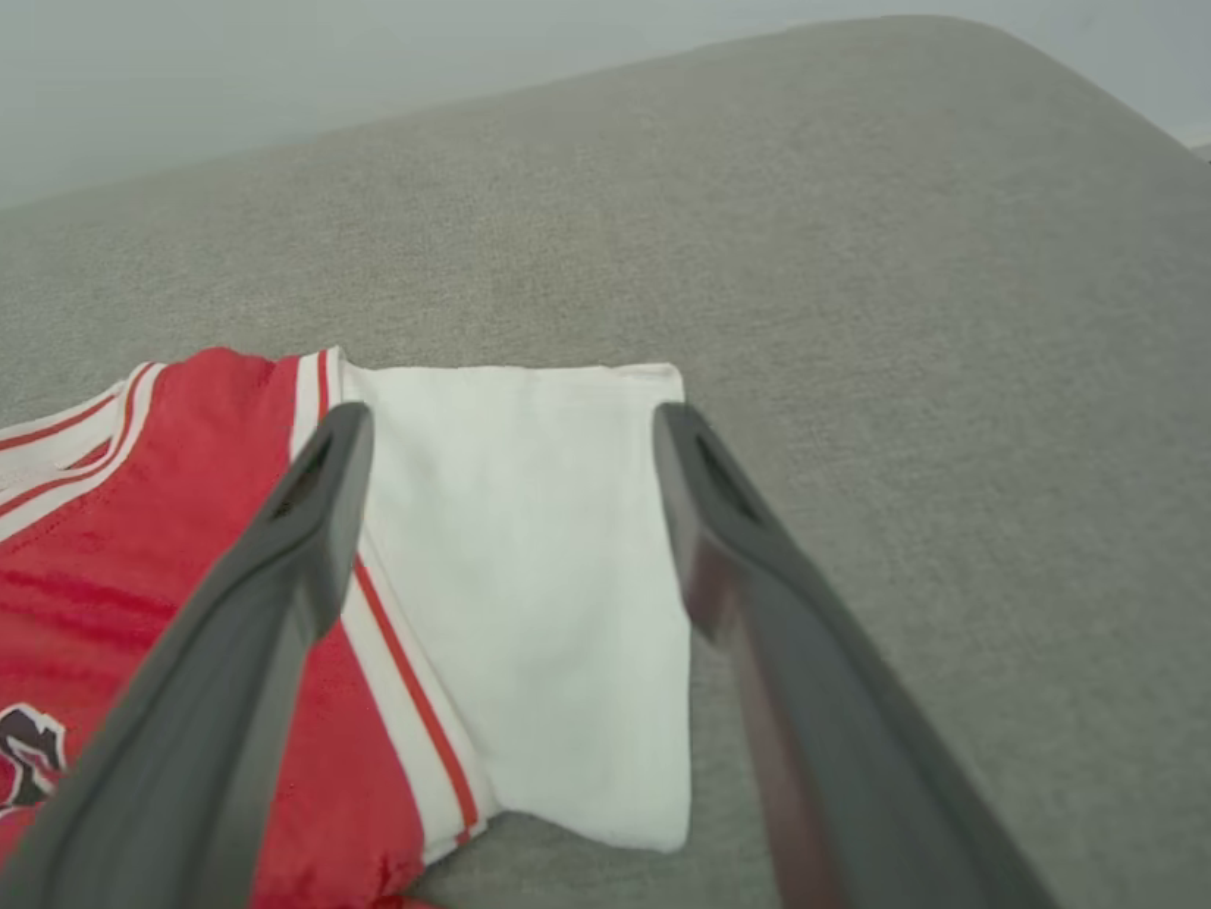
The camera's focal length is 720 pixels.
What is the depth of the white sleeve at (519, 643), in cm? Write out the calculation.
Actual span ≈ 13.1 cm
Edges: (511, 368), (525, 811)
Span in pixels = sqrt((525 - 511)^2 + (811 - 368)^2) = 443 px
Depth = focal length * actual span / span in pixels = 720 * 13.1 / 443 = 21.3 cm
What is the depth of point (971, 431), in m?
0.207
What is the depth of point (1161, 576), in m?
0.172
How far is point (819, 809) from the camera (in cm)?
5.8
